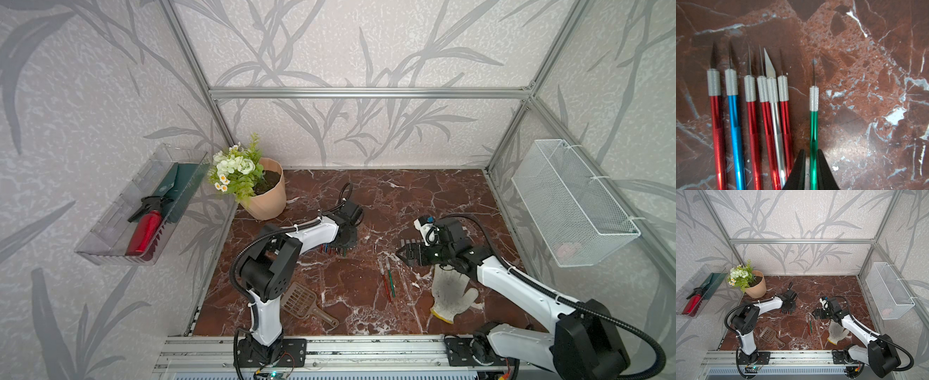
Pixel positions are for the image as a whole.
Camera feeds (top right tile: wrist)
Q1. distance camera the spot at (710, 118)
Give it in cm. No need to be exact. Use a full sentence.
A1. The distance from the camera to the spot at (710, 118) is 11 cm.

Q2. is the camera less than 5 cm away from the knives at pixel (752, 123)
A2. nope

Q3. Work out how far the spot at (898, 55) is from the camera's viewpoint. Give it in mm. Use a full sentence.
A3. In this image, the depth of the spot at (898, 55) is roughly 93 mm.

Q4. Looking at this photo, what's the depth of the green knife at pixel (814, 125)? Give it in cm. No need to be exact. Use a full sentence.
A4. The green knife at pixel (814, 125) lies at roughly 10 cm from the camera.

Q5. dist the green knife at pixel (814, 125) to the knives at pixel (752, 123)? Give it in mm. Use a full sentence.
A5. The segment joining the green knife at pixel (814, 125) and the knives at pixel (752, 123) has a length of 55 mm.

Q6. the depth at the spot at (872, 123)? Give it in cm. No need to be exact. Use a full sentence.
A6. In camera coordinates, the spot at (872, 123) has a depth of 10 cm.

